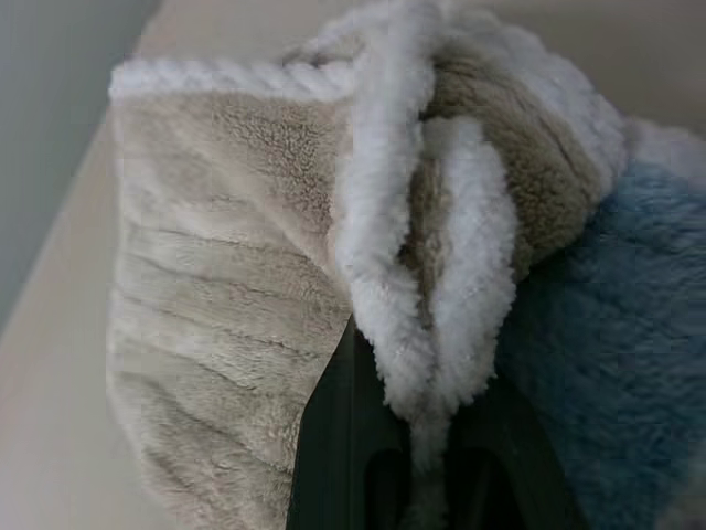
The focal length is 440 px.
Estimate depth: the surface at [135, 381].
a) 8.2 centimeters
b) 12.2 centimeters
b
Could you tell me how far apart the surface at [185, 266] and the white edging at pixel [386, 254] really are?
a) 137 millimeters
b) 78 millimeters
b
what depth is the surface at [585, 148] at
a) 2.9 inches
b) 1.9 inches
a
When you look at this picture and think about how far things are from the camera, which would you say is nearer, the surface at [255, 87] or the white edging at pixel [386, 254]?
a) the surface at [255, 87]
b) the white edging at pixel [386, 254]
b
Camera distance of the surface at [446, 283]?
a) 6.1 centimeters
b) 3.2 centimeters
a
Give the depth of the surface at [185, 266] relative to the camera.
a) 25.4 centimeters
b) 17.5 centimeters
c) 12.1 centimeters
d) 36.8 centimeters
c
